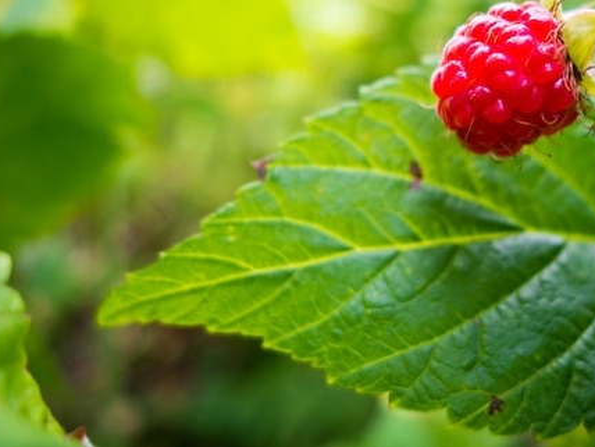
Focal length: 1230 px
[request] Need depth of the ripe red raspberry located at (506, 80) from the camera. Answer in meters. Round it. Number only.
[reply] 0.13
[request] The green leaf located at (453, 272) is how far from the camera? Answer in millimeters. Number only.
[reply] 139
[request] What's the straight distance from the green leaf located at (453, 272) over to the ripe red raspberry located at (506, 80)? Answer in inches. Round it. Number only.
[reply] 1
